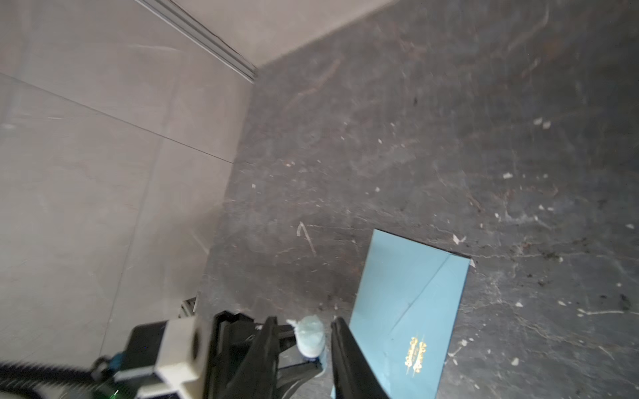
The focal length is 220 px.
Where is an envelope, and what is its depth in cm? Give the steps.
Location: (413, 277)
Endpoints: (354, 306), (451, 331)
Size in pixels = √((451 − 354)² + (331 − 306)²) = 100 px
Physical size ≈ 11.2 cm
Distance from the camera = focal length × physical size ÷ size in pixels = 220 × 11.2 ÷ 100 = 24.6 cm
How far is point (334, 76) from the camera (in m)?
0.43
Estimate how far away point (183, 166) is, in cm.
66.0
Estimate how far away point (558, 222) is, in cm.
19.3
